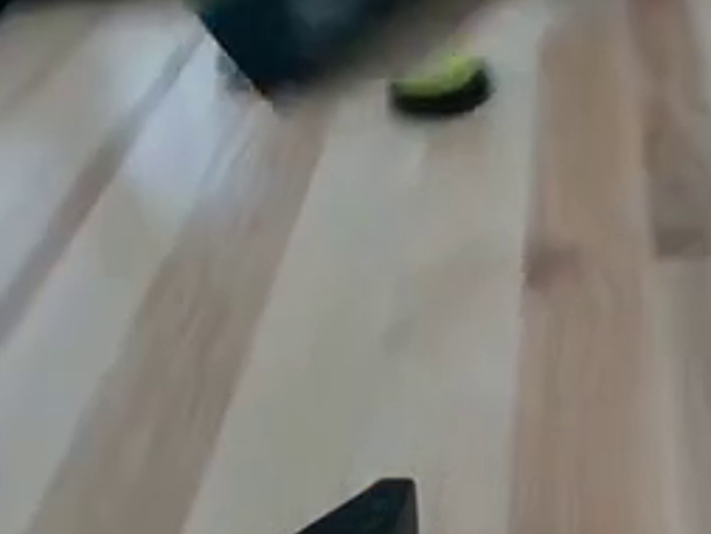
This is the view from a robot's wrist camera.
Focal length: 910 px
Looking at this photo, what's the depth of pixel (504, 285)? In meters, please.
Estimated at 0.299 m.
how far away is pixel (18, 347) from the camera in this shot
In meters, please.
About 0.335 m from the camera.
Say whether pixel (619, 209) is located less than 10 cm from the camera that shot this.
no
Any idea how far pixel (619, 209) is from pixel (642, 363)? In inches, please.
approx 3.1 in
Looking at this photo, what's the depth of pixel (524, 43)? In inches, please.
Roughly 17.2 in.
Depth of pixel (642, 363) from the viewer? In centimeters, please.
I'd estimate 25.4 cm.
